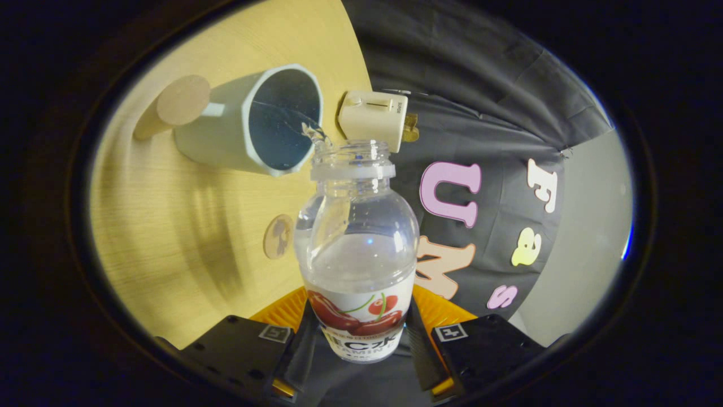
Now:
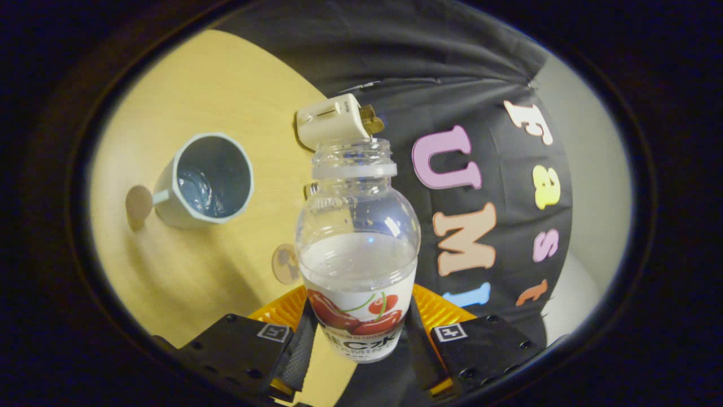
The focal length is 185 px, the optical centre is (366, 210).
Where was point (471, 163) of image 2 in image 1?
[472, 203]
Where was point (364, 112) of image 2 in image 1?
[407, 119]
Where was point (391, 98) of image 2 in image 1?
[430, 116]
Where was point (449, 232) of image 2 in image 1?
[426, 256]
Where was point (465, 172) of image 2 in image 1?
[464, 209]
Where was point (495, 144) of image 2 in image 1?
[502, 194]
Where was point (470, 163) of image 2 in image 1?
[471, 202]
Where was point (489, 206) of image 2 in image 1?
[471, 246]
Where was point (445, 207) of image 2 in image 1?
[431, 233]
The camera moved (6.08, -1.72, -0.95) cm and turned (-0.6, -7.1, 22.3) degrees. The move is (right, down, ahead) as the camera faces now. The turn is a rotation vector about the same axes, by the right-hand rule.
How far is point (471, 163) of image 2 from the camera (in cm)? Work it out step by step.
In image 1: (472, 203)
Lens distortion: too large to triangulate
Estimated depth: about 73.2 cm
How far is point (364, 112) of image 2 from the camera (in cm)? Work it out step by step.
In image 1: (407, 119)
Lens distortion: too large to triangulate
Estimated depth: about 43.1 cm
